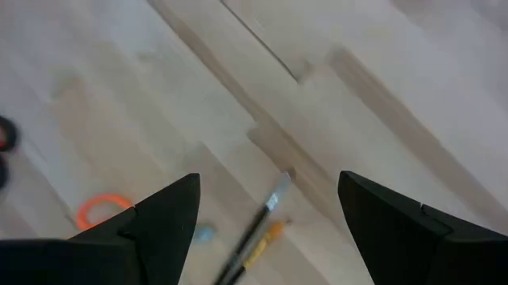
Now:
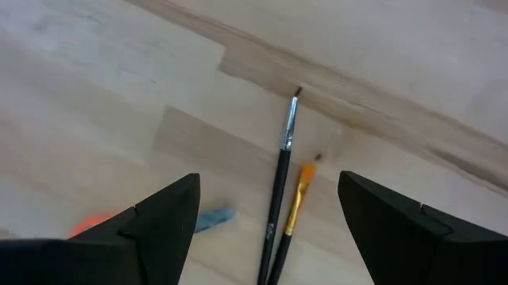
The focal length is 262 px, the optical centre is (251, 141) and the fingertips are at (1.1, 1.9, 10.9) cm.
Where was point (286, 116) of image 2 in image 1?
[276, 183]
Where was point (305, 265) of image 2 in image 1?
out of view
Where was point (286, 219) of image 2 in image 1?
[247, 255]
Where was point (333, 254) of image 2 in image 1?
out of view
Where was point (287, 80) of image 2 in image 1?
[287, 160]
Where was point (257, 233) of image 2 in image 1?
[223, 257]
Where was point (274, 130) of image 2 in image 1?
[265, 188]
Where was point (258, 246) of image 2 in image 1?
[219, 268]
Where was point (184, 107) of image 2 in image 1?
[212, 148]
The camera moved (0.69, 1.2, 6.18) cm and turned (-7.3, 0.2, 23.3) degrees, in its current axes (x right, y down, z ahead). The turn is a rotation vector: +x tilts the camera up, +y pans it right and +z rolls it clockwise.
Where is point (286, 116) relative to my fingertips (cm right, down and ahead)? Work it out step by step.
In image 1: (276, 183)
Lens distortion: small
Corrected for the turn = (276, 183) rotated by (7.3, -0.2, -23.3) degrees = (283, 137)
Disparity in y = 137 - 116 = 21 px
Pixels from centre = 137 - 141 = -4 px
Depth = (focal length * move down - pixels from centre * move ahead) / disparity = (262 * 1.2 - (-4) * 6.18) / 21 = (314.4 - (-24.72)) / 21 = 339.12 / 21 = 16.1 cm
Right of the camera = (x - centre x) * depth / focal length = (286 - 251) * 16.1 / 262 = 2.2 cm
Down from the camera = (y - centre y) * depth / focal length = (116 - 141) * 16.1 / 262 = -1.5 cm
Offset = (right, down, depth) - fingertips = (2.2, -1.5, 16.1) - (1.1, 1.9, 10.9) = (1.1, -3.4, 5.2) cm
Between the fingers? no
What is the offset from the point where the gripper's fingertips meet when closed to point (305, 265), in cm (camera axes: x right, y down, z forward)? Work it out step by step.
In image 1: out of view, so can't triangulate
Depth ~ 17.4 cm
Right of the camera = (x - centre x) * depth / focal length = (305 - 251) * 17.4 / 262 = 3.6 cm
Down from the camera = (y - centre y) * depth / focal length = (265 - 141) * 17.4 / 262 = 8.2 cm
Offset = (right, down, depth) - fingertips = (3.6, 8.2, 17.4) - (1.1, 1.9, 10.9) = (2.5, 6.3, 6.5) cm
Between the fingers? no
